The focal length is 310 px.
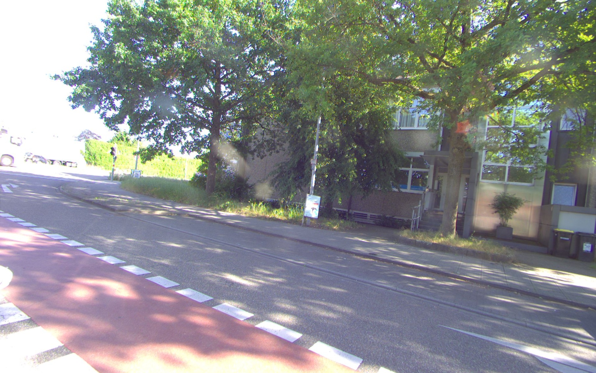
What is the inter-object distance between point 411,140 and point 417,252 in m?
11.3

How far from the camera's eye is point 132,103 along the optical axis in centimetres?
1564

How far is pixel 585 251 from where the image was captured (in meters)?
11.5

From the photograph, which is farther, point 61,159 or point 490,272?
point 61,159

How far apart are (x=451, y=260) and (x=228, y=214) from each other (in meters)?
8.66

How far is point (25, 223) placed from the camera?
23.5 ft

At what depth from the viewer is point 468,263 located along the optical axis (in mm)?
8506

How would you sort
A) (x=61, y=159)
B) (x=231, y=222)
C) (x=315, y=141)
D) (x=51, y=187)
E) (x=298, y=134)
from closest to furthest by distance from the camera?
1. (x=231, y=222)
2. (x=315, y=141)
3. (x=298, y=134)
4. (x=51, y=187)
5. (x=61, y=159)

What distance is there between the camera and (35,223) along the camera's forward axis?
7314 millimetres

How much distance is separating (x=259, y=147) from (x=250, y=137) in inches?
39.6

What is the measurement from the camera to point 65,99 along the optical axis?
13293 mm

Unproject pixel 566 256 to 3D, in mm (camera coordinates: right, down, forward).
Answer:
(10289, 2273, 11776)

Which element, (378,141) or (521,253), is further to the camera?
(378,141)

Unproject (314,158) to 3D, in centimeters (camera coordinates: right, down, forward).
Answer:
(61, -139, 1220)

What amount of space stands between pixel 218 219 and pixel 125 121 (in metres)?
8.37

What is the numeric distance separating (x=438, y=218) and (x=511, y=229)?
3.12 metres

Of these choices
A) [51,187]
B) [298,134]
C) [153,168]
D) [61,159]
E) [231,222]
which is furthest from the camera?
[153,168]

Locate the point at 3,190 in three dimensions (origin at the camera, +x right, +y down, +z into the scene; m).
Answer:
(-12.73, -0.19, 13.17)

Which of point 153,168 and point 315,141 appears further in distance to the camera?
point 153,168

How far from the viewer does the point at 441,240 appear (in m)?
10.2

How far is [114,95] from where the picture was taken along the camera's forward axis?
45.6ft

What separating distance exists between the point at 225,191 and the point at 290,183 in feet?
17.5

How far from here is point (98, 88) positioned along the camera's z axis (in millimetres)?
12562
